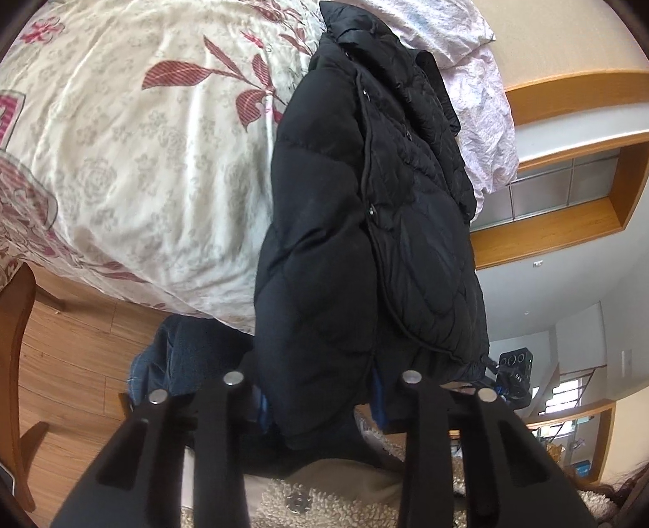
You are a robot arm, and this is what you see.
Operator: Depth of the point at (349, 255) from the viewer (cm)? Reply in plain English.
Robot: Along the camera's viewing axis, the point at (349, 255) is 9.9 centimeters out.
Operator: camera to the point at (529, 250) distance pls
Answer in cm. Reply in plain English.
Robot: The distance between the lens and the point at (529, 250) is 138.5 centimeters.
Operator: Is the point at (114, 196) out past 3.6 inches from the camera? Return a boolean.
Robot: false
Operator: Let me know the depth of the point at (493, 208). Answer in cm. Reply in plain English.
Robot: In this image, the depth of the point at (493, 208) is roughly 147.9 centimeters.
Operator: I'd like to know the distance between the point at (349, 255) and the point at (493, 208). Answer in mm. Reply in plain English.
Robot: In the real scene, the point at (349, 255) and the point at (493, 208) are separated by 1850 millimeters, point to point.
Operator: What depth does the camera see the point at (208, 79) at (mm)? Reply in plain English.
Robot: Measured from the camera, the point at (208, 79) is 84 millimeters away.
